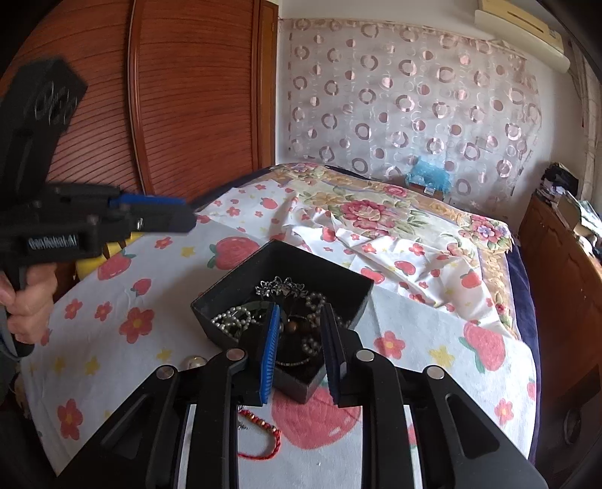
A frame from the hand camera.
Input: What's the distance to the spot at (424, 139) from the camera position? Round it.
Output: About 1.52 m
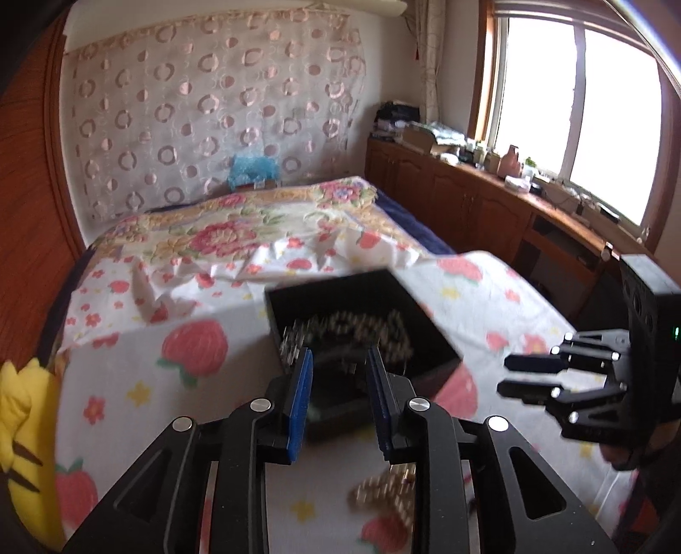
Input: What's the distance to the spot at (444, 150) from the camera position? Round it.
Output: About 1.47 m
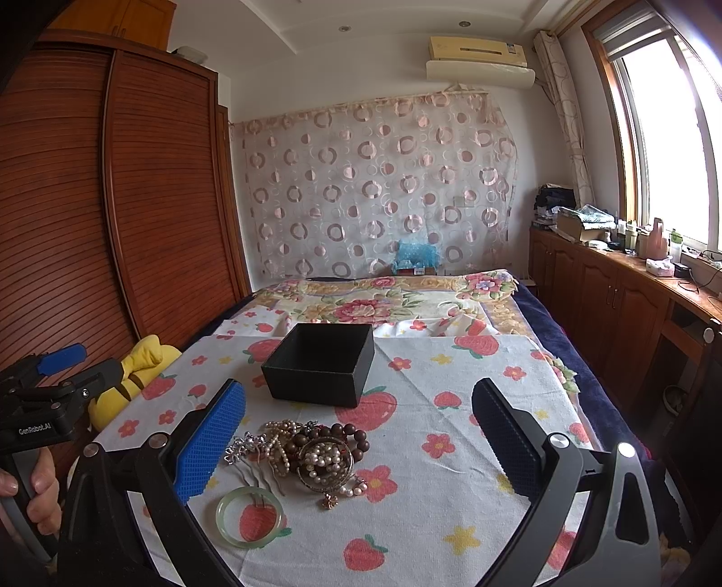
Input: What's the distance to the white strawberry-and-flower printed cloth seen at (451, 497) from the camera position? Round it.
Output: About 0.20 m
